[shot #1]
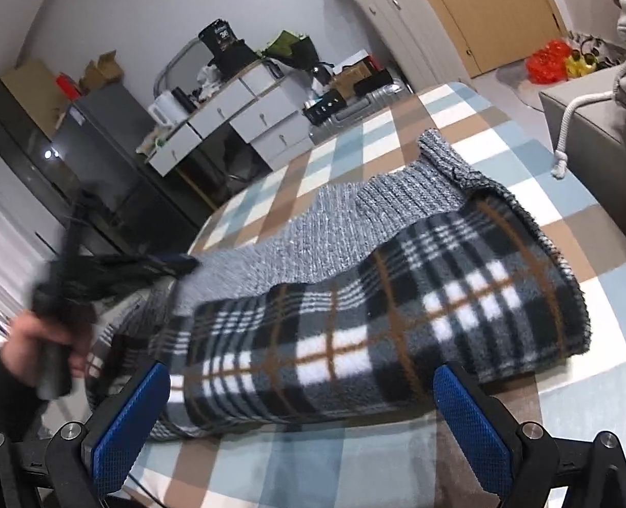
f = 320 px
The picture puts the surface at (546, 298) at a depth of 12.0 cm.
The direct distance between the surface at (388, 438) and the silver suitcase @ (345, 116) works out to 123.8 cm.
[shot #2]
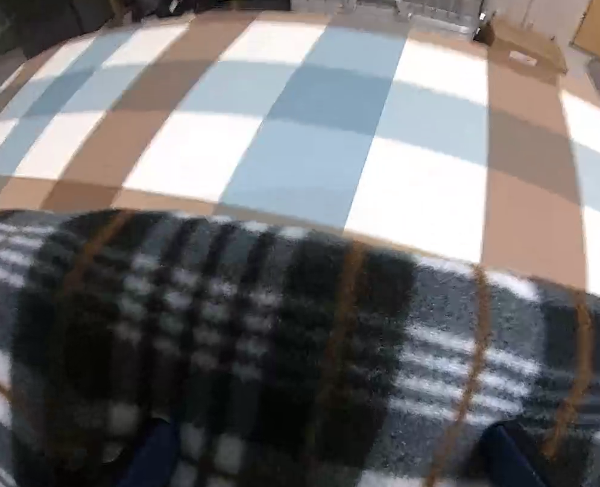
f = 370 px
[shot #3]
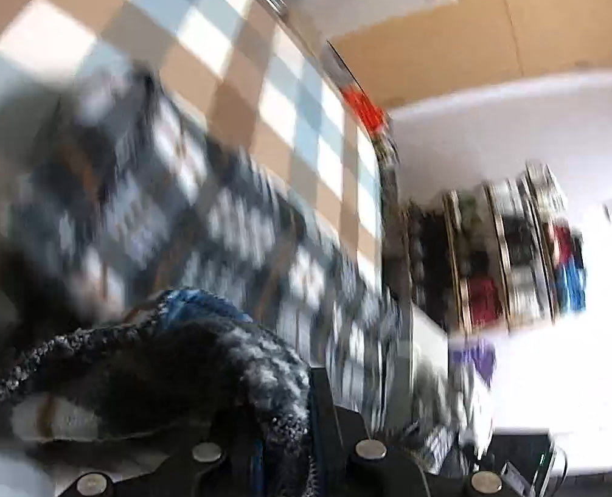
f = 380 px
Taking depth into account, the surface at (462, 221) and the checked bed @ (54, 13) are 168.3 cm apart.
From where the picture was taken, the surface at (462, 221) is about 160.5 cm away.
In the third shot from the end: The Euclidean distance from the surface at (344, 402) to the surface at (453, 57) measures 148.3 cm.
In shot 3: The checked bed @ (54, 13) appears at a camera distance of 15.4 cm.
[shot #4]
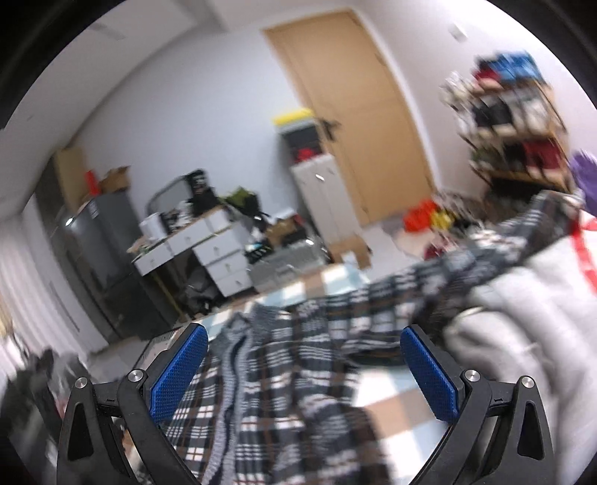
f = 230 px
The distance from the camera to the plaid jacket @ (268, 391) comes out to 32.7 cm.
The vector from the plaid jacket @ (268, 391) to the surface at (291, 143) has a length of 143.3 cm.
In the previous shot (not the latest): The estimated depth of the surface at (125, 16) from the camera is 20.5 cm.
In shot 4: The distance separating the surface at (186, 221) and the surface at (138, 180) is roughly 85.2 cm.
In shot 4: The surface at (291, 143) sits 137.7 cm from the camera.
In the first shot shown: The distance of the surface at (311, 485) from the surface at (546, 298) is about 18.5 cm.
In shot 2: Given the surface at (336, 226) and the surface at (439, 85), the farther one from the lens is the surface at (439, 85).
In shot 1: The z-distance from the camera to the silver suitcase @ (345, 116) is 120.0 cm.
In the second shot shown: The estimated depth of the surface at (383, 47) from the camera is 24.3 cm.
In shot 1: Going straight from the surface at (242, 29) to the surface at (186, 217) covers 123.7 cm.
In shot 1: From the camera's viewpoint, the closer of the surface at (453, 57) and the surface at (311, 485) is the surface at (311, 485).
